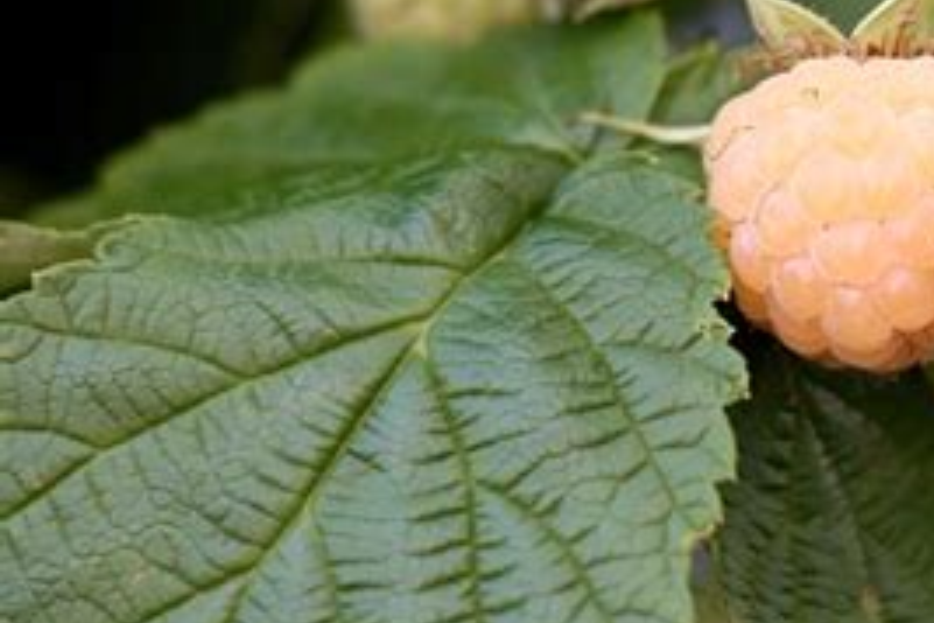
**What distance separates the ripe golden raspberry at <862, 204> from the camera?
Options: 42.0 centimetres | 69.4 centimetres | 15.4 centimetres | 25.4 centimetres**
25.4 centimetres

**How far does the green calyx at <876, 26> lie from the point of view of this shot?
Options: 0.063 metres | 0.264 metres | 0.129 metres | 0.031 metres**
0.264 metres

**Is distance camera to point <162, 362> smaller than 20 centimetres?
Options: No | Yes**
No

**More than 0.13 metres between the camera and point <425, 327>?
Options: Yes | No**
Yes

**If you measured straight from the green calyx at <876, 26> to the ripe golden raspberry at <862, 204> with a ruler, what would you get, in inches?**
0.6 inches

